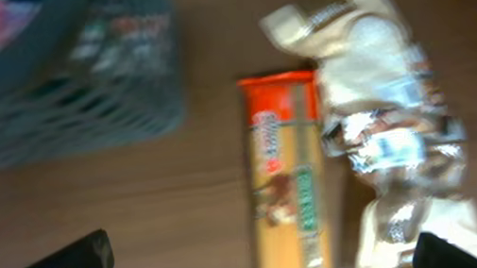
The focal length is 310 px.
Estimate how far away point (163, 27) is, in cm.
34.5
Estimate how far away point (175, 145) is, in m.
0.409
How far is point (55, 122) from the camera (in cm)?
22.6
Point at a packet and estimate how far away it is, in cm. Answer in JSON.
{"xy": [286, 159], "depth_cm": 35.8}
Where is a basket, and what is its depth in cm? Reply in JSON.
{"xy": [74, 92], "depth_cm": 19.3}
